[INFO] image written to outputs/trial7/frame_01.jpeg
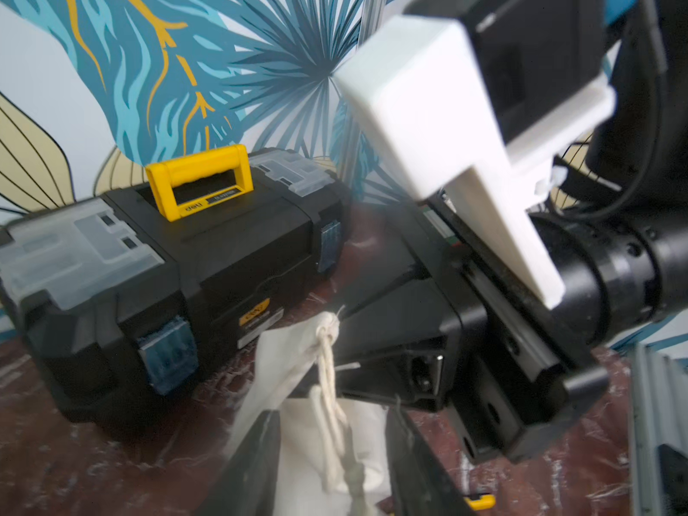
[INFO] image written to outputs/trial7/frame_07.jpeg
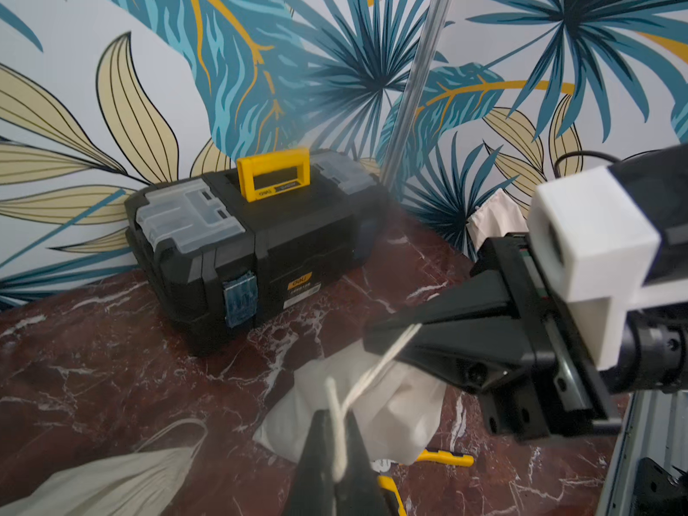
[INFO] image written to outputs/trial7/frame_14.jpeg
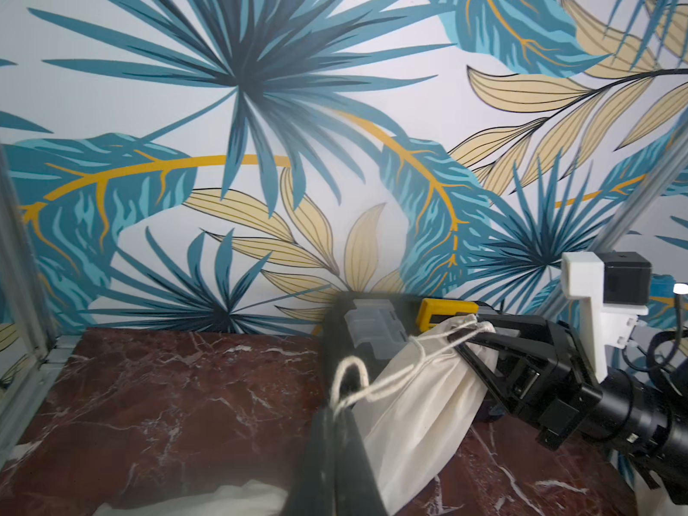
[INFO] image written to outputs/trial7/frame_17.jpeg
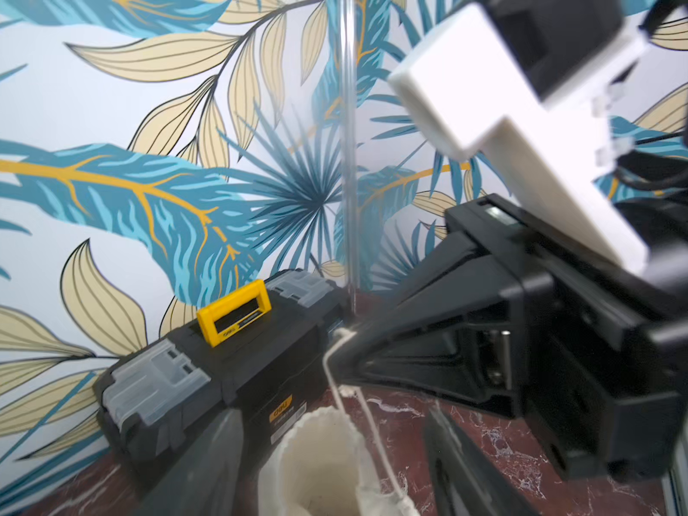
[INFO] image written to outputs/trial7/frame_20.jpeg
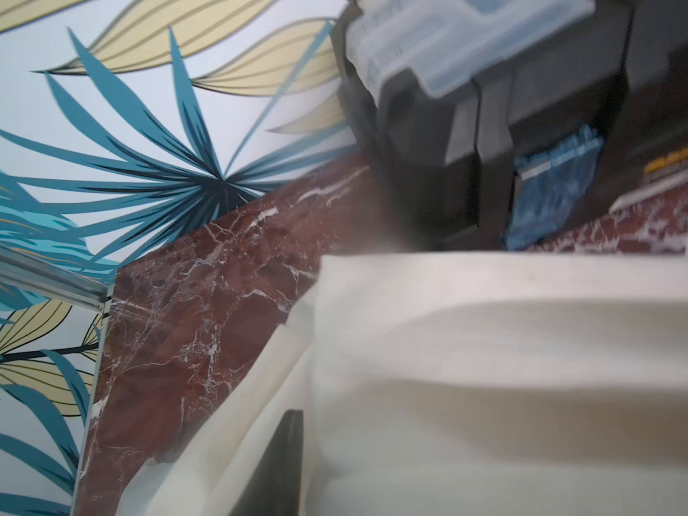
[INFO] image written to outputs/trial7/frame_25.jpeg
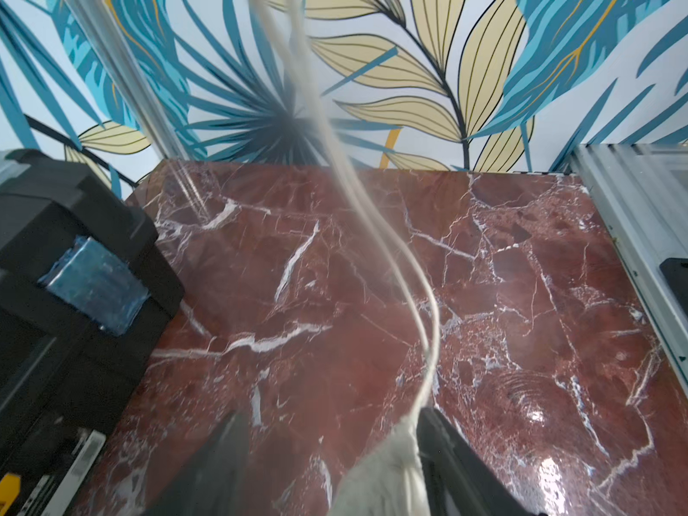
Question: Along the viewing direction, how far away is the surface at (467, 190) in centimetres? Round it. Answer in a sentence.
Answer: From the lens, the surface at (467, 190) is about 43 centimeters away.

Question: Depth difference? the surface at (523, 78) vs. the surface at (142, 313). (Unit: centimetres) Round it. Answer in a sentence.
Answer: Relative to the camera, the surface at (523, 78) is deeper than the surface at (142, 313) by 14 centimeters.

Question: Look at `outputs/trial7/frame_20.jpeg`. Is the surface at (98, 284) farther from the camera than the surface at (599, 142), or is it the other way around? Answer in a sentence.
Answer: Between the surface at (599, 142) and the surface at (98, 284), the one that lies farther from the camera is the surface at (98, 284).

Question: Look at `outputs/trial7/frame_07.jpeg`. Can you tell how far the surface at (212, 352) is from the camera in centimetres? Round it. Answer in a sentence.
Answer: Looking through the camera, the surface at (212, 352) is about 44 centimeters away.

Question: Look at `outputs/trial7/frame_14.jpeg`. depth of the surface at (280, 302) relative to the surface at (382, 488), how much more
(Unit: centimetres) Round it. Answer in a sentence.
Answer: The extra depth of the surface at (280, 302) over the surface at (382, 488) is 37 centimeters.

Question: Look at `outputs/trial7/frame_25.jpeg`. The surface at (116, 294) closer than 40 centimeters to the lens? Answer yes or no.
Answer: Yes.

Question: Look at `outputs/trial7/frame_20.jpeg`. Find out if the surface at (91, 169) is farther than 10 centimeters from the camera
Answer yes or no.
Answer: Yes.

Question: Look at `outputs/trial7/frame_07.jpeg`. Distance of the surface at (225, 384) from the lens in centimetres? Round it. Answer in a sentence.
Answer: From the lens, the surface at (225, 384) is about 41 centimeters away.

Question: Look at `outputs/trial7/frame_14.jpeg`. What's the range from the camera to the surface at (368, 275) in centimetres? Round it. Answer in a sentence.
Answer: The surface at (368, 275) is at a depth of 65 centimeters.

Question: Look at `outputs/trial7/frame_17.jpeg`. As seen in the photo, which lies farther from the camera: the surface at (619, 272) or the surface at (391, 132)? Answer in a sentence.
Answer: Depth comparison of the surface at (619, 272) and the surface at (391, 132): the farther is the surface at (391, 132).

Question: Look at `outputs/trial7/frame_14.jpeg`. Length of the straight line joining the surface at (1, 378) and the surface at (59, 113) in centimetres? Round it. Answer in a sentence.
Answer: A straight line from the surface at (1, 378) to the surface at (59, 113) would be 41 centimeters long.

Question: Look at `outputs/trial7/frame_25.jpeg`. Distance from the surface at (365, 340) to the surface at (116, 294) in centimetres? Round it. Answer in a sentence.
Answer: A string stretched from the surface at (116, 294) to the surface at (365, 340) would measure 23 centimeters.

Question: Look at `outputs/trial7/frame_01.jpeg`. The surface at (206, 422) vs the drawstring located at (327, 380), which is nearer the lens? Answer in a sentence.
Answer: Depth-wise, of the surface at (206, 422) and the drawstring located at (327, 380), the nearer is the drawstring located at (327, 380).

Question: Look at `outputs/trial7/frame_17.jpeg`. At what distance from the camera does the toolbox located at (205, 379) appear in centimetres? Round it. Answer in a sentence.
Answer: The toolbox located at (205, 379) has a depth from the camera of 38 centimeters.

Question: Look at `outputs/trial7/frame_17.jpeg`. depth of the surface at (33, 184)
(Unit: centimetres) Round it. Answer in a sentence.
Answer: The surface at (33, 184) lies at roughly 35 centimeters from the camera.

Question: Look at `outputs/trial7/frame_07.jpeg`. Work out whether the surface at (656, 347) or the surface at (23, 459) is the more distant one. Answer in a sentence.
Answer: Depth comparison of the surface at (656, 347) and the surface at (23, 459): the farther is the surface at (23, 459).

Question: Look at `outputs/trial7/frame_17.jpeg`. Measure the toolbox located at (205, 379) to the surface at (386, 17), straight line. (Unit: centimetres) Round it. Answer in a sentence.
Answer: The Euclidean distance from the toolbox located at (205, 379) to the surface at (386, 17) measures 78 centimeters.

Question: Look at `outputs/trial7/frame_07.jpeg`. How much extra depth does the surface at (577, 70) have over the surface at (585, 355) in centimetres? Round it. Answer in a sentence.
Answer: From the camera, the surface at (577, 70) is more distant than the surface at (585, 355) by 41 centimeters.

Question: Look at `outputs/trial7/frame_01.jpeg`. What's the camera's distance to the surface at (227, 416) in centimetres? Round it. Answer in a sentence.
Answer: The distance from the camera to the surface at (227, 416) comes out to 35 centimeters.

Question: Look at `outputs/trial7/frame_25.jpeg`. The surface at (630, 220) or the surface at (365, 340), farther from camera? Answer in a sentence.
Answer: Of the surface at (630, 220) and the surface at (365, 340), the more remote from the camera is the surface at (630, 220).

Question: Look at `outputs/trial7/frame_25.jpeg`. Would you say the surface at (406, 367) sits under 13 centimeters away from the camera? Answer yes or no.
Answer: No.

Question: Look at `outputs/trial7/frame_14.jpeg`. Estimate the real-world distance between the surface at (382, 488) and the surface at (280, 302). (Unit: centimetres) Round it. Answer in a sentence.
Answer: The real-world distance between the surface at (382, 488) and the surface at (280, 302) is approximately 42 centimeters.

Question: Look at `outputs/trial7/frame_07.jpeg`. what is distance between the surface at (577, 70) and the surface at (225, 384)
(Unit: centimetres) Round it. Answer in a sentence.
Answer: The distance separating the surface at (577, 70) and the surface at (225, 384) is roughly 79 centimeters.

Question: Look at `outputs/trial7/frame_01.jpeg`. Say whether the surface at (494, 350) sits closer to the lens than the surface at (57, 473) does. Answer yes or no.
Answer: Yes.

